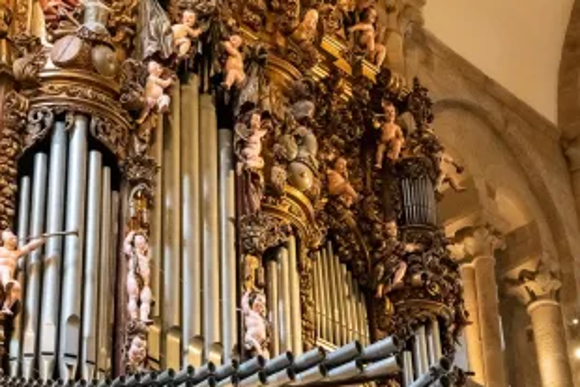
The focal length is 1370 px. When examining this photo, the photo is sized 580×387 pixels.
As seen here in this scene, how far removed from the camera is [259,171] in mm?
11408

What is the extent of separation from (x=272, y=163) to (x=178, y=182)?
1.06m

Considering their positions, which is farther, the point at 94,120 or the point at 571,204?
the point at 571,204

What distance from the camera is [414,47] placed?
718 inches

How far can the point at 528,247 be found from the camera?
19216mm

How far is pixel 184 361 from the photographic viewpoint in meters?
9.93

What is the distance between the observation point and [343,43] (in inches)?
541

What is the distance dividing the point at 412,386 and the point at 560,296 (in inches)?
401

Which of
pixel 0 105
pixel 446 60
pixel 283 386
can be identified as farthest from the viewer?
pixel 446 60

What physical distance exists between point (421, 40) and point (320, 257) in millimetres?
7057

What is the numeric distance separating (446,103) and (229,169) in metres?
7.83

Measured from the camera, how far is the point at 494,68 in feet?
67.2

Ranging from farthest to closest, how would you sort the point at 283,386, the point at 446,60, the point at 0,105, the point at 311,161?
the point at 446,60, the point at 311,161, the point at 0,105, the point at 283,386

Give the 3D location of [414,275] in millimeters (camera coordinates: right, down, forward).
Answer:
(1132, 748, 12465)

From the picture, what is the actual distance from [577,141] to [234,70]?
1009cm

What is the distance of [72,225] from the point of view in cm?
972

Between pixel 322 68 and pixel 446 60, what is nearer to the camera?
pixel 322 68

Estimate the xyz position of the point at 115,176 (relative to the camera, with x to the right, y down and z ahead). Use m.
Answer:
(-1.32, -0.13, 10.39)

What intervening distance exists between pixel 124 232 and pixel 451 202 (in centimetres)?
929

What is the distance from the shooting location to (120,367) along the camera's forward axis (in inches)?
370

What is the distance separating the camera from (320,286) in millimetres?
11955

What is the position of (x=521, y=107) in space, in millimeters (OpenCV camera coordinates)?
(3430, -1277, 20221)

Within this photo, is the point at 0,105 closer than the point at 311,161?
Yes
